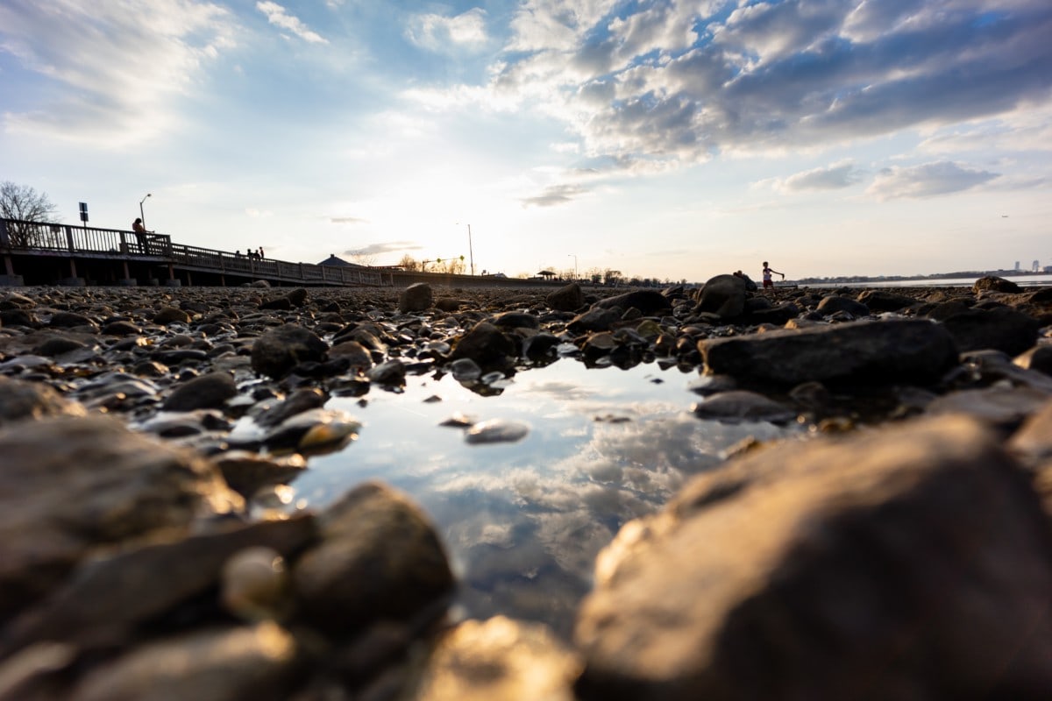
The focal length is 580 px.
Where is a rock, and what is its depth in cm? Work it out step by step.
Location: (836, 353)
Edges: (704, 357), (956, 351)
Span in pixels = sqrt((956 - 704)**2 + (357 - 351)**2) = 252 px
Actual span ~ 30.0 cm
Distance = focal length * actual span / span in pixels = 580 * 30.0 / 252 = 69.0 cm
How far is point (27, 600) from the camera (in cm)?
30.9
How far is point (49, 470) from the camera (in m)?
0.37
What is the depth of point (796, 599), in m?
0.26
